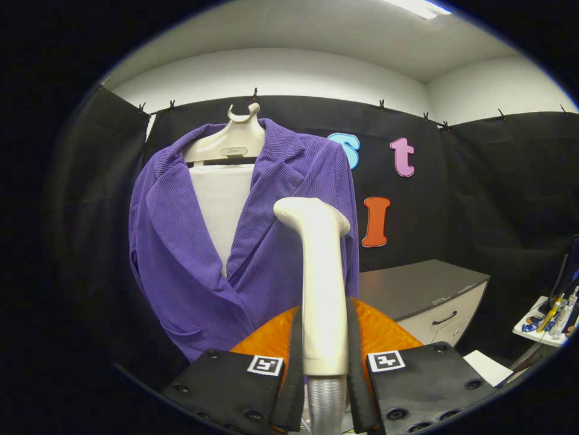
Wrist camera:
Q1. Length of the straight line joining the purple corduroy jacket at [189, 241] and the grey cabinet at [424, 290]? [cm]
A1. About 61.7 cm.

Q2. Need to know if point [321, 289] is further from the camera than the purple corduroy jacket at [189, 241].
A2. No.

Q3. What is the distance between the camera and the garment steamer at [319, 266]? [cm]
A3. About 12.1 cm.

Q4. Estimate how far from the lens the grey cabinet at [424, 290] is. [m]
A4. About 0.449 m.

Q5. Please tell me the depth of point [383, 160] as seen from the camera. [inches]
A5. About 42.8 in.

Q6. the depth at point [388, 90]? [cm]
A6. About 150.0 cm.

